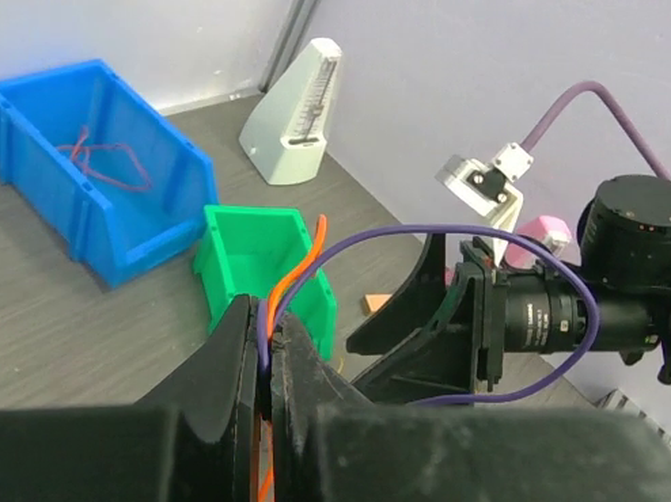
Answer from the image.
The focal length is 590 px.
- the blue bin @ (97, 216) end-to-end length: 261 millimeters
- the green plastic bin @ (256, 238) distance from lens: 720 millimeters
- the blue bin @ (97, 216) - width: 176 millimeters
